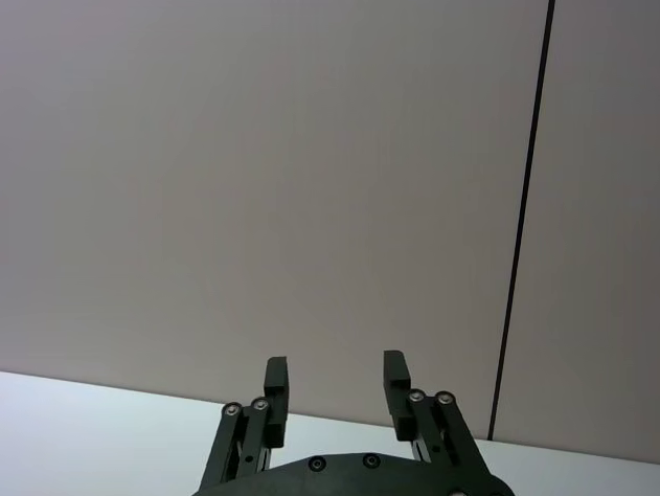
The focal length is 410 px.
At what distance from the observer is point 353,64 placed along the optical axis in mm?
334

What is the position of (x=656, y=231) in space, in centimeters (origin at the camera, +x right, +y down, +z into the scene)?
(26.4, -1.3, 33.2)

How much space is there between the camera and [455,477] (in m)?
0.09

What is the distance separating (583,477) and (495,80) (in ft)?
1.28

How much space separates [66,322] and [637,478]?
2.177 ft

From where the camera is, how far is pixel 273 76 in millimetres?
351

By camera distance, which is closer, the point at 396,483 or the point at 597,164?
the point at 396,483

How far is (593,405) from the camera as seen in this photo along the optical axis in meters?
0.41

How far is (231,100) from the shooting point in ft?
1.20

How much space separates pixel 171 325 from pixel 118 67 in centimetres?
28.2

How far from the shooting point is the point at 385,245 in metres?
0.39

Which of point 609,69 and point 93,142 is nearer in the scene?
point 609,69

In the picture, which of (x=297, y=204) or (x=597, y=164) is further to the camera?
(x=297, y=204)

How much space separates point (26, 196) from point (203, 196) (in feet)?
0.72

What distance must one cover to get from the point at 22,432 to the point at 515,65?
628 millimetres

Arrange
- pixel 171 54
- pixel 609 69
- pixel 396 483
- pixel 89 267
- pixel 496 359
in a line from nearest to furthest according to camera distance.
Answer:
pixel 396 483 → pixel 609 69 → pixel 171 54 → pixel 496 359 → pixel 89 267

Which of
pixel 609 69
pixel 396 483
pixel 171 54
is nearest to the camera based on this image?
pixel 396 483

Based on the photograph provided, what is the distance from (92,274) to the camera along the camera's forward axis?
1.576 ft

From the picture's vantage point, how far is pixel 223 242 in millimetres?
425

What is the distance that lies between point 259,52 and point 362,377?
34.0 centimetres

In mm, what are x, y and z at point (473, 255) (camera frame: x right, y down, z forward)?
(130, 7, 375)

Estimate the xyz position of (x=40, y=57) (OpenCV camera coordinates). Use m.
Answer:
(-0.277, -0.183, 0.388)

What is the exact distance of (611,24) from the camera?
0.29 meters
